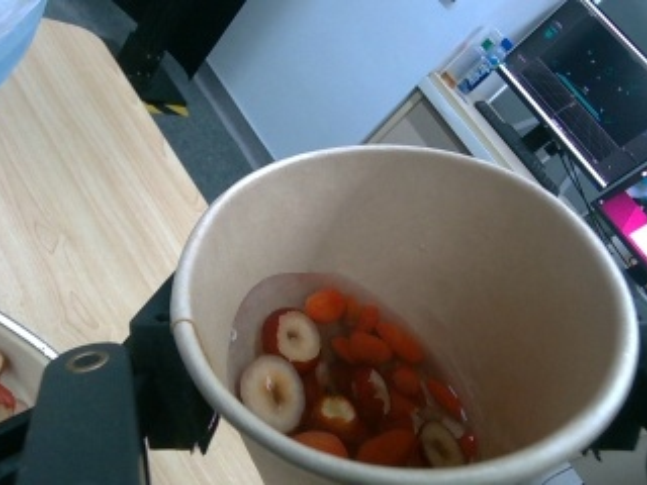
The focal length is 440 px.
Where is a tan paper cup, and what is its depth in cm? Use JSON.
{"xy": [419, 221], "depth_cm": 11.8}
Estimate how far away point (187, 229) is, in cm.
47.4
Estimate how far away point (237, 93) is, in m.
1.774
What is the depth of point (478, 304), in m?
0.112
